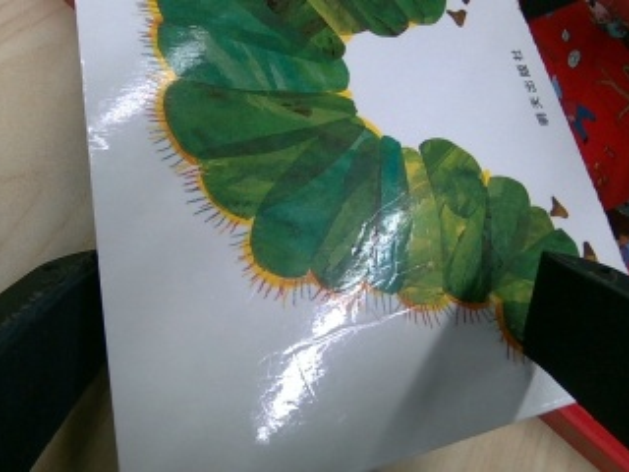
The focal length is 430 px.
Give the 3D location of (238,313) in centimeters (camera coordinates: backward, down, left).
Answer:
(-7.4, 1.4, 1.3)

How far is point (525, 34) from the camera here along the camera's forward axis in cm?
12.4

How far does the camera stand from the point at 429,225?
10.0 centimetres

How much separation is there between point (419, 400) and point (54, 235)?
0.287ft

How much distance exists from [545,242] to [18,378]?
0.10 metres

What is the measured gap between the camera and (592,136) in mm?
154

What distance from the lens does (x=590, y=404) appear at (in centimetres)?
7.8

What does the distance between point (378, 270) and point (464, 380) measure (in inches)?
1.07

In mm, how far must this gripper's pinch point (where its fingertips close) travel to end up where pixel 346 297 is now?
33

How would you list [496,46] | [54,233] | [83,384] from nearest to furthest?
[83,384] < [54,233] < [496,46]

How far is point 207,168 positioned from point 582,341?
0.07 metres

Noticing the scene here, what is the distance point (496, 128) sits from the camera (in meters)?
0.11

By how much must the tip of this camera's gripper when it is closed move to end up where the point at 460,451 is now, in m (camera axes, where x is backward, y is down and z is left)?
(-0.002, 0.050, -0.039)

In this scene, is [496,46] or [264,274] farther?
[496,46]

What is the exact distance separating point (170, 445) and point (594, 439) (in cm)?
10.4

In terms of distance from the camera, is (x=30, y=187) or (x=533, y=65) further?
(x=533, y=65)

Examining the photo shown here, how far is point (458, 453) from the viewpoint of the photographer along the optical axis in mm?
116

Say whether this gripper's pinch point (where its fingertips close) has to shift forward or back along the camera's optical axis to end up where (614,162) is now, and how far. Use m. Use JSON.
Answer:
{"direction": "forward", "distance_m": 0.040}

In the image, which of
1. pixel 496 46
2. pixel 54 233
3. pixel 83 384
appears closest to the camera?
pixel 83 384

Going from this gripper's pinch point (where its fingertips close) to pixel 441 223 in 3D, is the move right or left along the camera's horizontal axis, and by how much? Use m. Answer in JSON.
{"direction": "right", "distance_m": 0.029}

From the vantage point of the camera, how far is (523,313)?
0.09m

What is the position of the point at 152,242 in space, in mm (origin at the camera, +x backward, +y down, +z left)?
(-73, 1, 29)

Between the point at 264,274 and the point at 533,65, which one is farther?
the point at 533,65

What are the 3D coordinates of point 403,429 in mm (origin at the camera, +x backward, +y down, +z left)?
(-79, 35, -16)

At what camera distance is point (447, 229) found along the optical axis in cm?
10.2

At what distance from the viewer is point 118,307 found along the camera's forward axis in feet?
0.22

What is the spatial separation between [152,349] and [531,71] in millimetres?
116
